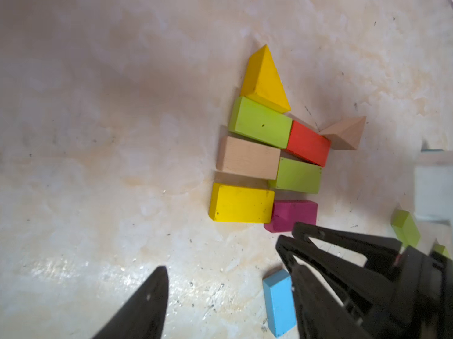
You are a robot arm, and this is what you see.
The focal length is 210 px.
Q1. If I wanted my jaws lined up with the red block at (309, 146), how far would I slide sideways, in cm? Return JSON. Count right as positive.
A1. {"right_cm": 8.5}

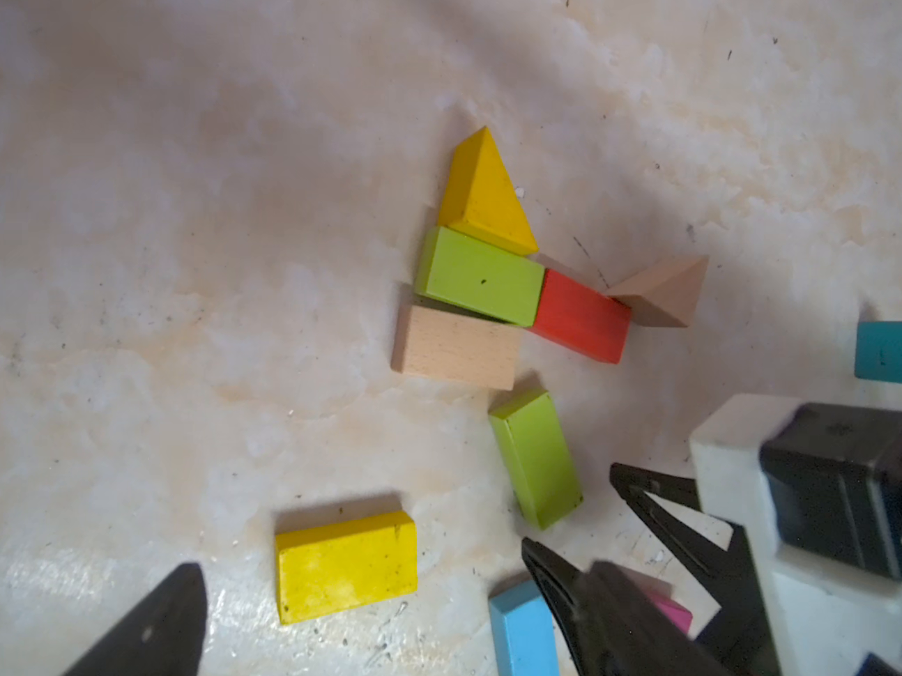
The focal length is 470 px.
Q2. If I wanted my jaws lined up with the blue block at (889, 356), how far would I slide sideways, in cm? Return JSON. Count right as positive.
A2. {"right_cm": 35.4}

